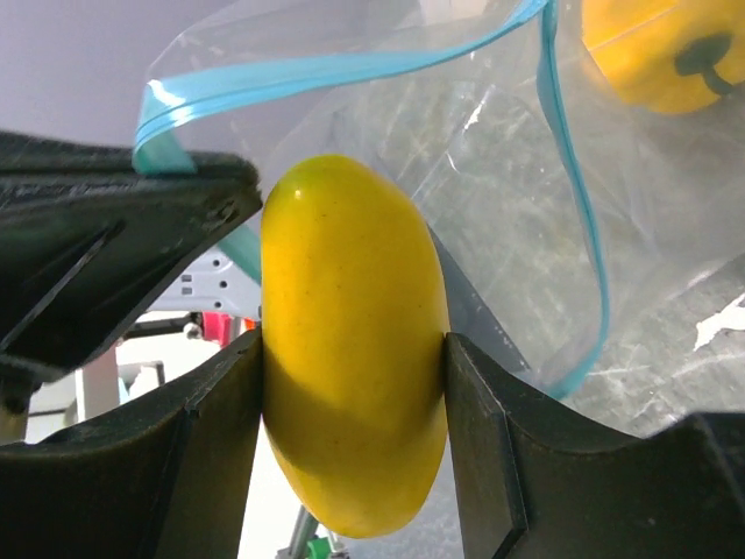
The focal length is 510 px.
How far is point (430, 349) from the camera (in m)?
0.13
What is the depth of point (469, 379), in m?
0.11
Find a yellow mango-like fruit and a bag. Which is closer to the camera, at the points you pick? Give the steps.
Yellow mango-like fruit: at (354, 309), depth ≈ 12.4 cm
Bag: at (601, 134), depth ≈ 30.0 cm
Compare the depths: 12.4 < 30.0
Answer: yellow mango-like fruit
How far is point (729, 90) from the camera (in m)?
0.23
